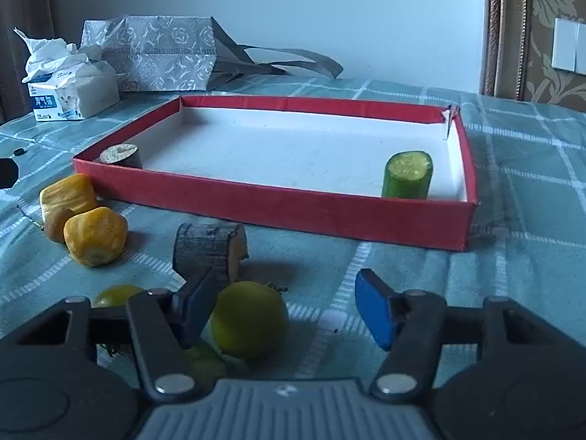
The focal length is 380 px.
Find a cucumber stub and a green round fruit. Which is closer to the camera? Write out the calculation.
Cucumber stub: pixel (407, 173), depth ~ 23.7 cm
Green round fruit: pixel (249, 317), depth ~ 14.8 cm
Comparison: 14.8 < 23.7
Closer: green round fruit
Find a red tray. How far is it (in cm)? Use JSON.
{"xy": [272, 161], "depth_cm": 33.7}
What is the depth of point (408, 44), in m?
0.686
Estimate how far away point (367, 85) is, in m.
0.566
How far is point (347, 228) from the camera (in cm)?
22.9
